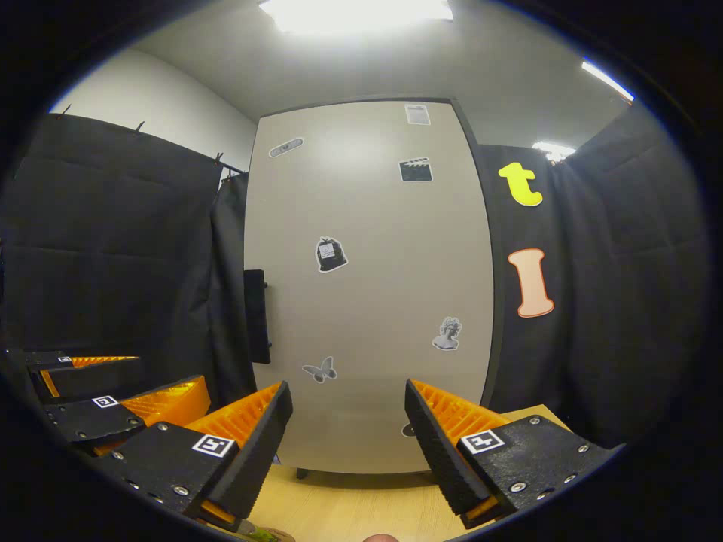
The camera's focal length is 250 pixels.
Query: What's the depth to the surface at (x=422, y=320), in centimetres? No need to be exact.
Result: 30cm
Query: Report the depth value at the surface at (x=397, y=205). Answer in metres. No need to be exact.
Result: 0.32m
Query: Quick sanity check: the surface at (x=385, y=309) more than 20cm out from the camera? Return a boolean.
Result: True
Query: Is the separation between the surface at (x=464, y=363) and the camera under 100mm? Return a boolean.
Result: False
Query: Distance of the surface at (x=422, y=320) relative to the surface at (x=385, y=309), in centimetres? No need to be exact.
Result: 5cm
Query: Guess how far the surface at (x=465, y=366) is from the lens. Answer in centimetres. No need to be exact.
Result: 29cm
